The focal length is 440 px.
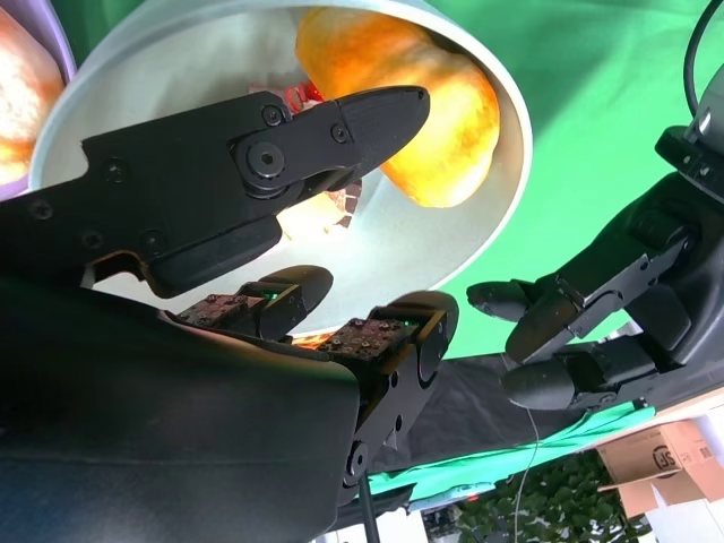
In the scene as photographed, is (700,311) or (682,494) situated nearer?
(700,311)

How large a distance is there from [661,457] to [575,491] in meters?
2.809

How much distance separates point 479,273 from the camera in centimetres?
46.2

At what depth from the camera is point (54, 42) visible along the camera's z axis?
177 mm

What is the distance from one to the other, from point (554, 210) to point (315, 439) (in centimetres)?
38.0

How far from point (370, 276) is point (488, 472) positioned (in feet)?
4.106

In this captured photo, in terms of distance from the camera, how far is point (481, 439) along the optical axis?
0.988m

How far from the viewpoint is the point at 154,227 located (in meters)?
0.071

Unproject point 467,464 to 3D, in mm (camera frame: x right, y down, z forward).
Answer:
(245, 474, 1067)

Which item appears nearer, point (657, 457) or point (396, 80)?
point (396, 80)

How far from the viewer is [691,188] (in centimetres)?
20.7

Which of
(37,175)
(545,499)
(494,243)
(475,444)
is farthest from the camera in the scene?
(545,499)

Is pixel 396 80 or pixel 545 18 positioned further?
pixel 545 18

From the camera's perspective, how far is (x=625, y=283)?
0.208m

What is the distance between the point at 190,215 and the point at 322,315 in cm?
20.3

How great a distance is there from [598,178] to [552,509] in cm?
484.3

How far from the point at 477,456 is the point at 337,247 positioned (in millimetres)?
880

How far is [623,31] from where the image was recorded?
0.255 metres

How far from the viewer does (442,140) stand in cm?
15.8

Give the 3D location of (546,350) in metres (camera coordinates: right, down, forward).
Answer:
(0.091, 0.041, 0.223)

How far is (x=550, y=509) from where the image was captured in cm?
424.2

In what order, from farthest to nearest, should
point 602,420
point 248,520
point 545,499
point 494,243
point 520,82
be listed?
point 545,499, point 602,420, point 494,243, point 520,82, point 248,520

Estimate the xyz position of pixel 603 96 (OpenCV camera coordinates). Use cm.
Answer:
(16.0, -11.8, 29.5)
